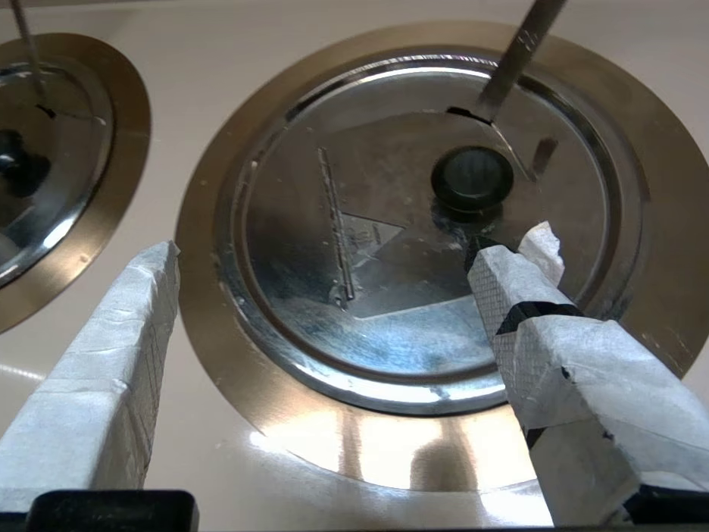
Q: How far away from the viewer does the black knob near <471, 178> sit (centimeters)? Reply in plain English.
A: Looking through the camera, the black knob near <471, 178> is about 26.4 cm away.
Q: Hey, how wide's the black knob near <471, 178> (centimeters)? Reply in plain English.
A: The true width of the black knob near <471, 178> is 4.4 cm.
